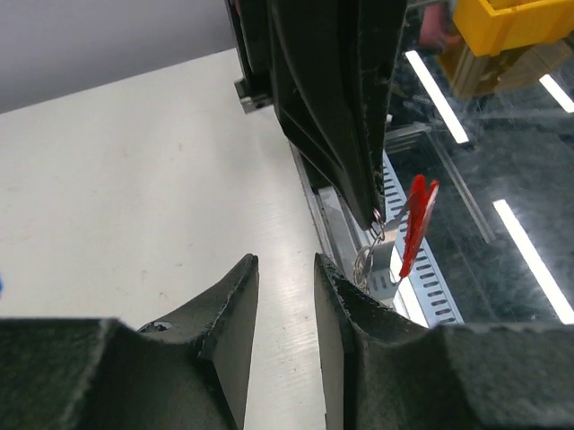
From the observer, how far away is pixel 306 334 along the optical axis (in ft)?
1.32

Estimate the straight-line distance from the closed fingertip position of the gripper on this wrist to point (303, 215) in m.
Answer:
0.33

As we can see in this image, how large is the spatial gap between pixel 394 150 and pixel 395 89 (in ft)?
0.40

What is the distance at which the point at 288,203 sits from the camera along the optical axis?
485mm

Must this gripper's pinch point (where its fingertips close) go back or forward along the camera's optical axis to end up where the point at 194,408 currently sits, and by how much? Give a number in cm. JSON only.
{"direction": "back", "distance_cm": 8.9}

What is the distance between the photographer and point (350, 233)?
0.46m

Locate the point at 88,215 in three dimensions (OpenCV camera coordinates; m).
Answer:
(-0.297, -0.005, 0.521)

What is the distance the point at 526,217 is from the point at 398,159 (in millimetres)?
175

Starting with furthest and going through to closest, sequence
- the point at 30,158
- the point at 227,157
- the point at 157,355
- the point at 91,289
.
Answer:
the point at 30,158 > the point at 227,157 > the point at 91,289 > the point at 157,355

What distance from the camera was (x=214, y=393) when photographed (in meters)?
0.07

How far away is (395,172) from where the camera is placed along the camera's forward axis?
487 mm

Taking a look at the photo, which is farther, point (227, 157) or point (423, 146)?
point (227, 157)

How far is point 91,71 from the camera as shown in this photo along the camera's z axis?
0.68 meters

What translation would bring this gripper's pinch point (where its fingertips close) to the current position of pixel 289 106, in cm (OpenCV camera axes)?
(0.1, -7.6, 3.3)

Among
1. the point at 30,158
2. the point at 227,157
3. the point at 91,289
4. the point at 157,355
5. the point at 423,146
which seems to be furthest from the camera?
the point at 30,158

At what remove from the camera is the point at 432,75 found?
21.98 inches

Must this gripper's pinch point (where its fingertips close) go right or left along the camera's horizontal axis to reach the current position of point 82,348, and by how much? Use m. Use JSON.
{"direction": "left", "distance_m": 0.019}

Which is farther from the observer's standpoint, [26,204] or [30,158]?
[30,158]

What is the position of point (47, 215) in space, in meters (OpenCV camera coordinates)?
(-0.365, -0.005, 0.531)

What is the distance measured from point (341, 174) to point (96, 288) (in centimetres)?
41.4

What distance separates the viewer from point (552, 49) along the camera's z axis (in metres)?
0.55

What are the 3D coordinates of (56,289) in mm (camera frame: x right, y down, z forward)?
(-314, 97, 472)

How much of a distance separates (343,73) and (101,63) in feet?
2.27

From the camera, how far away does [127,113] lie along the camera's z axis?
60.8 cm

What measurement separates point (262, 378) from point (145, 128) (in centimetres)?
43.6

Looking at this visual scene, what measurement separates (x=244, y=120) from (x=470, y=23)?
39.1 centimetres

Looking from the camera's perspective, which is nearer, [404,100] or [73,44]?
[404,100]
